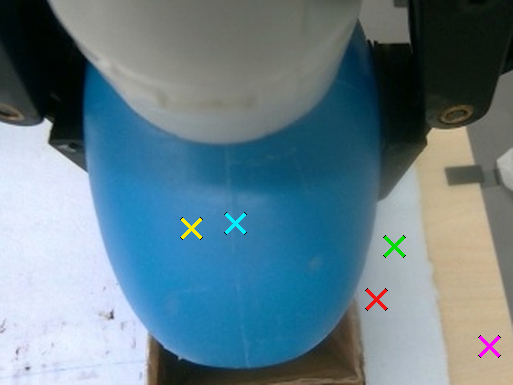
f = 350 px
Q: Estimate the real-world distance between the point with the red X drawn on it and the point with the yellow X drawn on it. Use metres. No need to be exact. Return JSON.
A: {"result_m": 0.31}
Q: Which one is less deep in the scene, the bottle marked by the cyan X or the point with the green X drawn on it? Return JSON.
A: {"result": "bottle marked by the cyan X"}
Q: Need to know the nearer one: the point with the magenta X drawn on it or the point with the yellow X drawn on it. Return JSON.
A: {"result": "point with the yellow X drawn on it"}
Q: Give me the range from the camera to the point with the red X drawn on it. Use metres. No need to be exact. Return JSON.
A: {"result_m": 0.33}
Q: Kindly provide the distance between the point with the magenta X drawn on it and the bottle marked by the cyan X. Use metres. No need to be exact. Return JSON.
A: {"result_m": 0.38}
